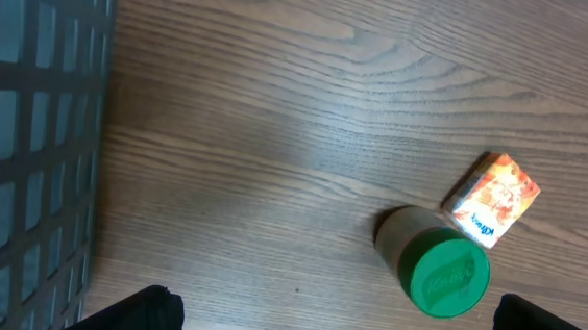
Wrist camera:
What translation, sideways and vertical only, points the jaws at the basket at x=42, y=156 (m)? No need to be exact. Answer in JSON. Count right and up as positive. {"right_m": -0.13, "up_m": 0.02}
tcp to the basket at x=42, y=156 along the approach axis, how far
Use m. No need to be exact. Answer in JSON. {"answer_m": 0.07}
